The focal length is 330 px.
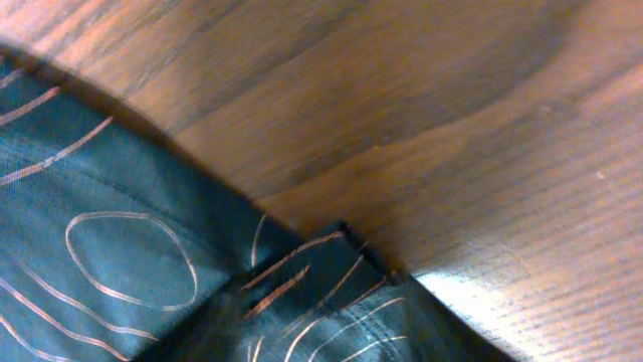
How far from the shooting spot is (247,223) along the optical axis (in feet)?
0.317

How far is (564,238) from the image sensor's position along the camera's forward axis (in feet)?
0.301

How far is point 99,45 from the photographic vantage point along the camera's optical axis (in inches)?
3.52

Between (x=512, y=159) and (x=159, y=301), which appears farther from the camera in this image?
(x=159, y=301)

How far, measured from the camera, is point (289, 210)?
0.098 meters

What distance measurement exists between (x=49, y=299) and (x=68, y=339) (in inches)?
0.71

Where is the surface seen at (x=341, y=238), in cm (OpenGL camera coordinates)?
(0.7, -1.7, -9.7)

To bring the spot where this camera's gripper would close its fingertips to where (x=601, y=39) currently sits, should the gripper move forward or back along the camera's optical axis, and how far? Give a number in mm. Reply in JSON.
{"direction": "back", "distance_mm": 18}

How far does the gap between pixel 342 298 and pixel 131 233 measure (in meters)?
0.068

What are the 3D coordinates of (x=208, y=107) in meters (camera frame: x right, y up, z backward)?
(-0.031, 0.020, -0.091)

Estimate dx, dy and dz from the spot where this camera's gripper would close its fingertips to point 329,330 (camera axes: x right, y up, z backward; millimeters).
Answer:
(3, -12, -6)

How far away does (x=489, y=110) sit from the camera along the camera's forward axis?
0.084 m

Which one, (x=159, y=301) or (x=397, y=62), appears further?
(x=159, y=301)

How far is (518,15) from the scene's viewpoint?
0.077m

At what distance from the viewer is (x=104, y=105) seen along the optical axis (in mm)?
94

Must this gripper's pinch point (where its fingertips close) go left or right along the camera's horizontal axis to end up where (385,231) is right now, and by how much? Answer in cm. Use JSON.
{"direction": "right", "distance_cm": 2.0}

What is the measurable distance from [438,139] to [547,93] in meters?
0.028

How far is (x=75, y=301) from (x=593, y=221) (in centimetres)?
16.5

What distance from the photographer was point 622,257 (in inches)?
3.61

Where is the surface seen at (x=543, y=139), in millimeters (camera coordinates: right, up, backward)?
(59, 11, -85)

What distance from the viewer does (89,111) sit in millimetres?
92

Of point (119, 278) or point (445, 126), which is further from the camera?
point (119, 278)

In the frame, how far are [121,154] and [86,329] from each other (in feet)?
0.230

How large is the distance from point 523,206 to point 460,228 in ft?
0.059

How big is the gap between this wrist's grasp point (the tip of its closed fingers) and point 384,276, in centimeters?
2.1
